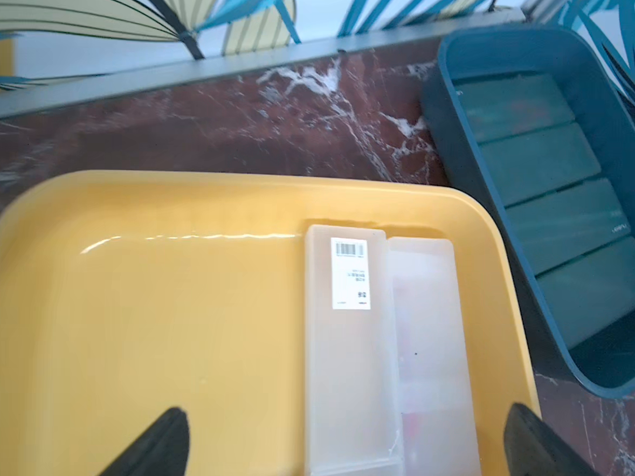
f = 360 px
### how far ahead of the gripper tips is the barcode sticker at pixel x=351, y=275 along its axis
In m, please.
The approach depth from the fingertips to the barcode sticker at pixel x=351, y=275 is about 0.180 m.

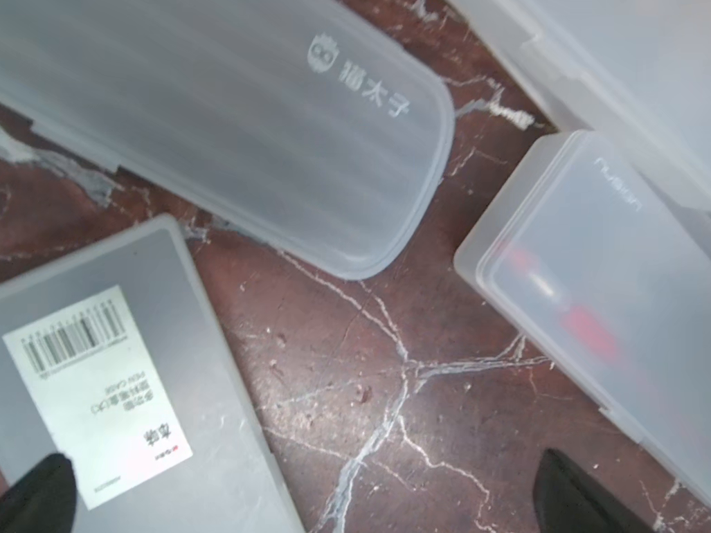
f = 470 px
### how far ahead of the gripper tips is the barcode sticker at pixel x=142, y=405 along its axis
In m, please.
The approach depth from the fingertips to the barcode sticker is about 0.040 m.

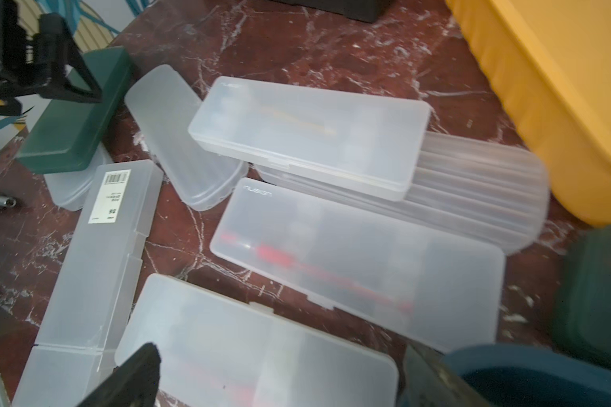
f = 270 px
### how far ahead of the gripper tips is the teal bin at pixel x=543, y=367 along its axis
In m, please.
The approach depth from the fingertips to the teal bin at pixel x=543, y=367 is about 0.006 m.

